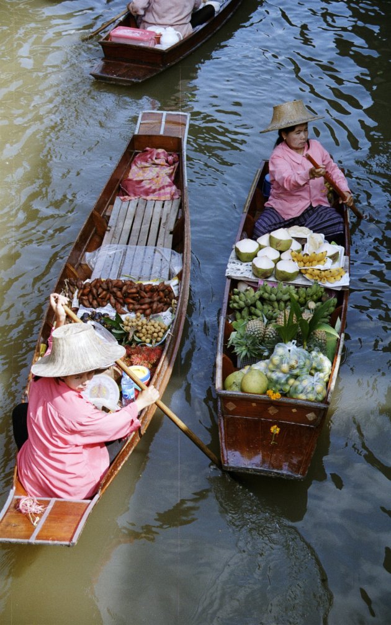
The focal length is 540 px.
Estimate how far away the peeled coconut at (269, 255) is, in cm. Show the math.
Edges: (258, 250), (279, 258)
Physical size ≈ 21.8 cm
Apparent size = sqrt((279 - 258)^2 + (258 - 250)^2) = 22 px
Distance = focal length * physical size / apparent size = 540 * 21.8 / 22 = 535.1 cm
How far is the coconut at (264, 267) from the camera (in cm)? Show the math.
Edges: (251, 267), (274, 267)
Physical size ≈ 21.7 cm
Apparent size = 274 - 251 = 23 px
Distance = focal length * physical size / apparent size = 540 * 21.7 / 23 = 509.5 cm
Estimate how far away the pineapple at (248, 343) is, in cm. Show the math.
Edges: (243, 320), (243, 362)
Physical size ≈ 34.7 cm
Apparent size = 362 - 320 = 42 px
Distance = focal length * physical size / apparent size = 540 * 34.7 / 42 = 446.1 cm
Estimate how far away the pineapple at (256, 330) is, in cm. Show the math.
Edges: (258, 318), (258, 341)
Physical size ≈ 19.6 cm
Apparent size = 341 - 318 = 23 px
Distance = focal length * physical size / apparent size = 540 * 19.6 / 23 = 460.2 cm
